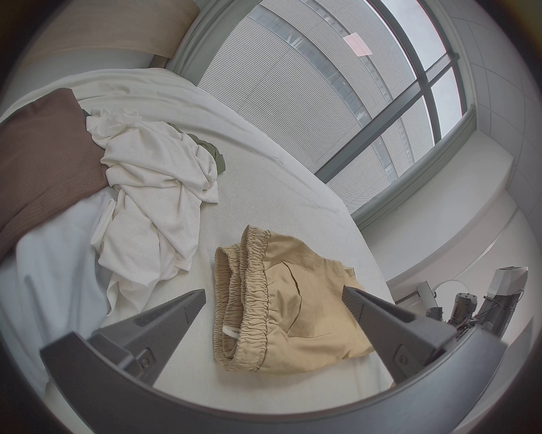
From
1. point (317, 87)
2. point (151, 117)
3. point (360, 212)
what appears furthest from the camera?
point (360, 212)

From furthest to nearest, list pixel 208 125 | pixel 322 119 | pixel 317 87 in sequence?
pixel 322 119 → pixel 317 87 → pixel 208 125

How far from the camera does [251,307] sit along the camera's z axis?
0.413 feet

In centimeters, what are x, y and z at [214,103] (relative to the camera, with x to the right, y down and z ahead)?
(-30.4, -61.0, 63.2)

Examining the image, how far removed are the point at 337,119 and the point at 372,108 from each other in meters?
0.394

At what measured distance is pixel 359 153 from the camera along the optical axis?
1164 millimetres

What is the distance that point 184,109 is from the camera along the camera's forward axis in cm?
36.3

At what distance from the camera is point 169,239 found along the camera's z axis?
0.126 m

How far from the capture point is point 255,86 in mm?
832

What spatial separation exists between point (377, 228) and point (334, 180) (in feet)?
3.197

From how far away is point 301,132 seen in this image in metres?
1.125

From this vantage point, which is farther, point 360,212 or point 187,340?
point 360,212

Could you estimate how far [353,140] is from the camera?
1.191 metres

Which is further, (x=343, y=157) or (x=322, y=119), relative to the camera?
(x=343, y=157)

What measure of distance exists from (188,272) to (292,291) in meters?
0.128

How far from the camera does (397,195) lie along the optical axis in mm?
1420

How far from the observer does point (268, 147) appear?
27.96 inches

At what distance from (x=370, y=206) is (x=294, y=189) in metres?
1.450

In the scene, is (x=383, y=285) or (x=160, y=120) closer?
(x=160, y=120)

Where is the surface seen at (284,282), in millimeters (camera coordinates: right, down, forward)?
(17, 83, 175)

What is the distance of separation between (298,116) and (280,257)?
1.217 metres

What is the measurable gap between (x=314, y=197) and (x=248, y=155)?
374 millimetres

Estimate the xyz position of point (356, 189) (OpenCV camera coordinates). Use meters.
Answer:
(0.971, -0.315, 1.514)
